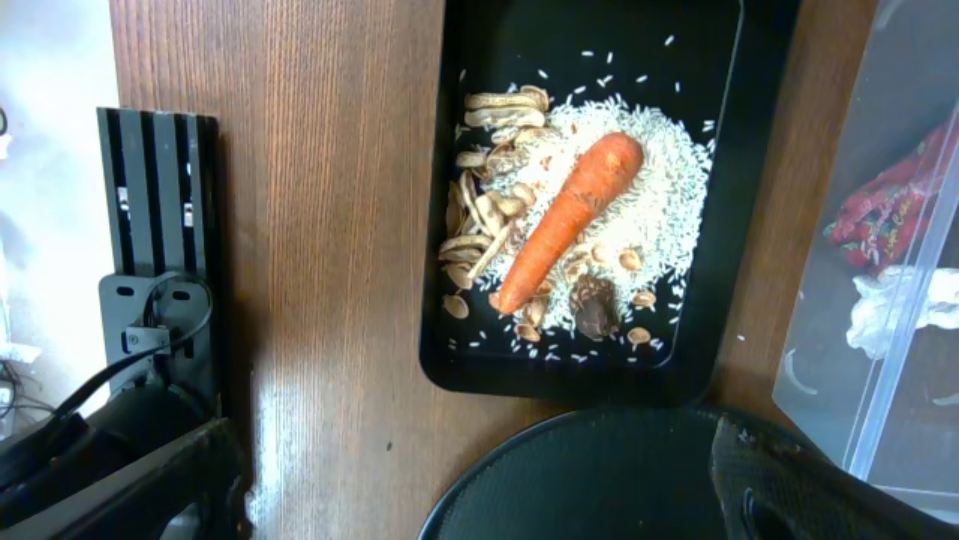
The carrot at (570, 218) is located 22cm from the end effector's fingertips.
The lateral shift required before the jaws line up with the shallow black tray at (448, 225) is 2cm to the left.
From the end effector fingertips to the black stand at (150, 257) it is 30cm.
Along the gripper's pointing direction, the shallow black tray at (448, 225) lies ahead of the fingertips by 23cm.
